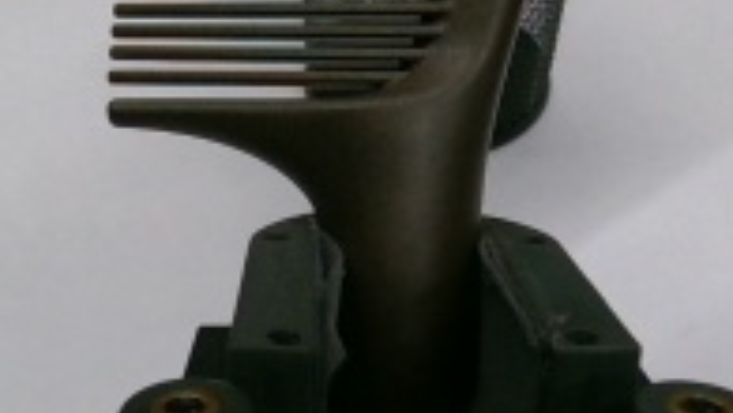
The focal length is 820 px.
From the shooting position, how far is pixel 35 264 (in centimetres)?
22.1

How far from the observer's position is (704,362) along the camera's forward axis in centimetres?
20.3

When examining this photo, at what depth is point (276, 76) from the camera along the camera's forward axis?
0.325 feet

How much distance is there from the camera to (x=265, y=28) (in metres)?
0.100

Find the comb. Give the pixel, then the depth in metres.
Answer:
(355, 61), 0.100 metres

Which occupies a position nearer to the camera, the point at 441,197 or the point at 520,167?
the point at 441,197

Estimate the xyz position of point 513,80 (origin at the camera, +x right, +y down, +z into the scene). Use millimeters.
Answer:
(44, -37, 252)

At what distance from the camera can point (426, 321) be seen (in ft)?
0.322

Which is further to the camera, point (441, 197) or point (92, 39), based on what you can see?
point (92, 39)

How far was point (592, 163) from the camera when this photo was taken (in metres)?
0.254

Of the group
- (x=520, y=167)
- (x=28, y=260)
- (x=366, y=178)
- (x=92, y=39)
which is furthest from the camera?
(x=92, y=39)

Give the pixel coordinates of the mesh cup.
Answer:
(543, 5)

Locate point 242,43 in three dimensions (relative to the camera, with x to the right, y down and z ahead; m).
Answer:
(-0.015, -0.019, 0.100)

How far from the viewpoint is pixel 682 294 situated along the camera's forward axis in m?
0.218

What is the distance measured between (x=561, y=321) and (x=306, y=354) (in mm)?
26

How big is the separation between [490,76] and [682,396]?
0.145 feet

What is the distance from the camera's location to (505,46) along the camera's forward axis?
3.98 inches

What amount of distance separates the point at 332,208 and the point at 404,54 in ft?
0.066
